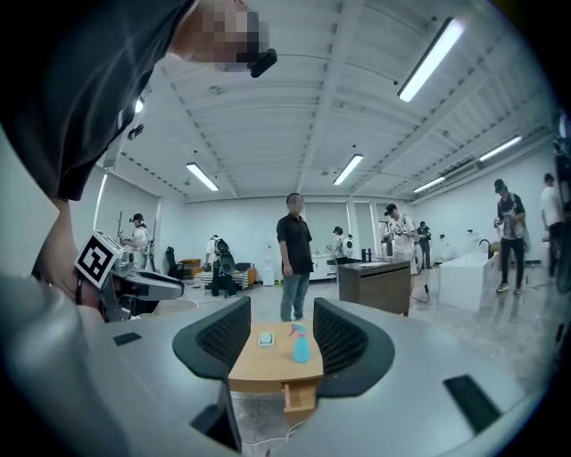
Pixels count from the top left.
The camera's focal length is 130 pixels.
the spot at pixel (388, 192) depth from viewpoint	395 cm
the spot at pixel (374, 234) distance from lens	403 cm
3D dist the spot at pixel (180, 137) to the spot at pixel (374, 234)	550 cm
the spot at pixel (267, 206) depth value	399 cm
